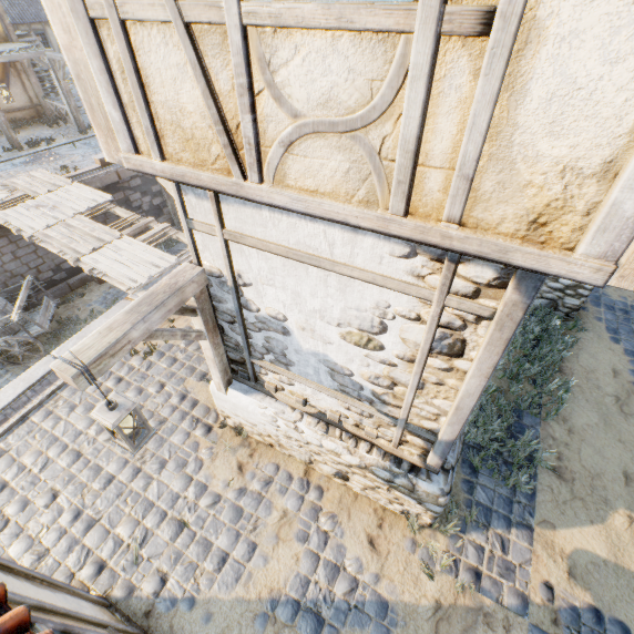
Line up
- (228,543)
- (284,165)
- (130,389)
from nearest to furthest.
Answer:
(284,165), (228,543), (130,389)

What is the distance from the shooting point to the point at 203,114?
227 centimetres

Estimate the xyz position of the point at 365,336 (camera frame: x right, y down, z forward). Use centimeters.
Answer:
(44, 17, 324)

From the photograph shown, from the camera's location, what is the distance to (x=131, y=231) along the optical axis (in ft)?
30.7

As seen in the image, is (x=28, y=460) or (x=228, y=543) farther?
(x=28, y=460)

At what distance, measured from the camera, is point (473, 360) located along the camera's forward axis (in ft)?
9.19

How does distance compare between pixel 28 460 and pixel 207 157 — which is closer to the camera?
pixel 207 157

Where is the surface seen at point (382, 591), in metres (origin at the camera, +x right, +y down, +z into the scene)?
(0.75, 3.13, 4.18)

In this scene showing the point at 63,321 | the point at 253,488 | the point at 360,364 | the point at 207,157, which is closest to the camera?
the point at 207,157

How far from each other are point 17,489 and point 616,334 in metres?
10.4

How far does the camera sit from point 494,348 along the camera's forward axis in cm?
260

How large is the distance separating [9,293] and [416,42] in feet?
48.1

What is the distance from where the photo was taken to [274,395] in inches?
187

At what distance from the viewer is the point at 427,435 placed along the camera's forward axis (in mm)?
3720

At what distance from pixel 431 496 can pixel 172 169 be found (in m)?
4.17

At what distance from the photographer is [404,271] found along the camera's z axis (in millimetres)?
2580

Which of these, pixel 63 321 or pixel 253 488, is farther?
pixel 63 321

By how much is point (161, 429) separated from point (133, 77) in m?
4.85

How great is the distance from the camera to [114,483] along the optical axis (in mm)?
5022

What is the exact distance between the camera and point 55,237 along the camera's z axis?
9078 millimetres

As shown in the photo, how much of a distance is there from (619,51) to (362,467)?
4182 mm

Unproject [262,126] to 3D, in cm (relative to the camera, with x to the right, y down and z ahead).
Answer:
(-34, -117, 214)

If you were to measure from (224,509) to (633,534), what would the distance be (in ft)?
17.1
